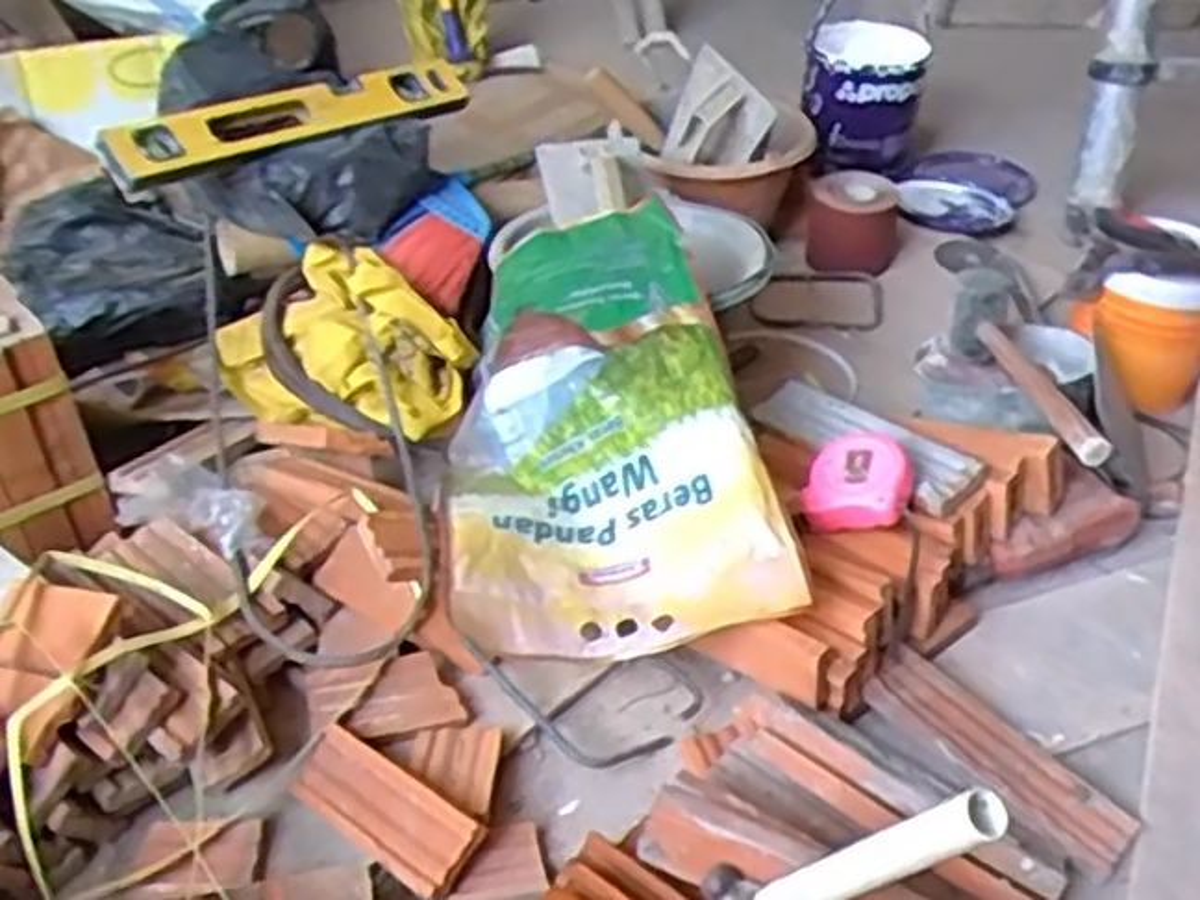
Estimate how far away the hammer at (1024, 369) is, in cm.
114.9
